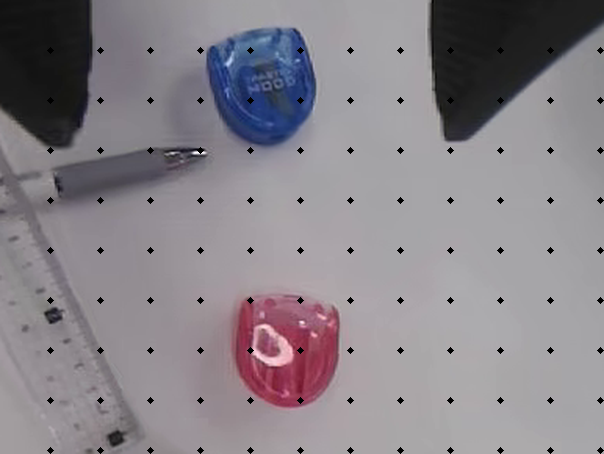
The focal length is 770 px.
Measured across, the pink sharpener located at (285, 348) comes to 3.8 centimeters.
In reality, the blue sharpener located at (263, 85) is 3.8 centimeters wide.
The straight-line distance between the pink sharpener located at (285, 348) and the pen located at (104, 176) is 9.1 centimeters.
